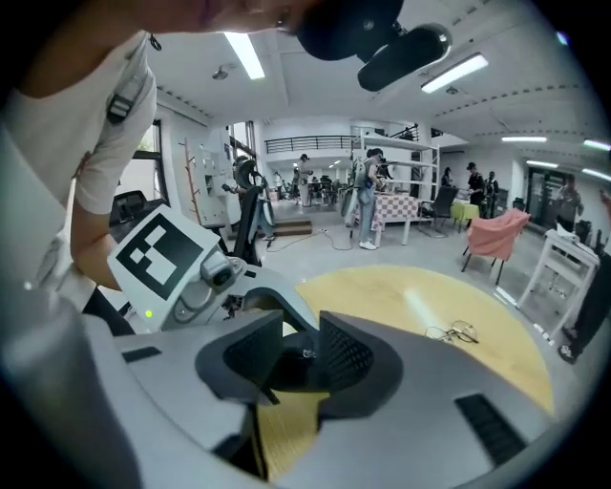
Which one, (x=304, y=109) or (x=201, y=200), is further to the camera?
(x=304, y=109)

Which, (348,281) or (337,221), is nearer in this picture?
(348,281)

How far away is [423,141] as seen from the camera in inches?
103.00

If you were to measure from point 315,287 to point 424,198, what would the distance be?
4.279 metres

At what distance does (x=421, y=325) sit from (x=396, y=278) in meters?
0.149

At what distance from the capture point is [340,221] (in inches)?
137.58

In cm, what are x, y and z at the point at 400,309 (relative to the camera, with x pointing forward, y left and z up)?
(24.7, -20.0, -14.1)

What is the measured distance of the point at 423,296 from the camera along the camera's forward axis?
0.263m

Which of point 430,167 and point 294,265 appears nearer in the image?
point 294,265

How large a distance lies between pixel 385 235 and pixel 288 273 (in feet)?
6.477

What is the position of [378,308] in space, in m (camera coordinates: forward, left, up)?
(0.263, -0.156, -0.138)

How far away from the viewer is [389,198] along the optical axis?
1772 mm

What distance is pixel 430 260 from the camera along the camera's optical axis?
1611 mm

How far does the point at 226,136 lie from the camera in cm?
333.3

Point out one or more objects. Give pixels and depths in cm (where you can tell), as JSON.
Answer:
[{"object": "pink chair", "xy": [495, 234]}, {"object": "table", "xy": [401, 296], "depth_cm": 27.9}, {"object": "dark case", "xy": [286, 368]}]

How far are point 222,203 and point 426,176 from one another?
4902 millimetres

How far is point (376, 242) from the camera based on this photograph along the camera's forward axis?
2.124 meters

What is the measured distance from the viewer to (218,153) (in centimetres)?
253.5
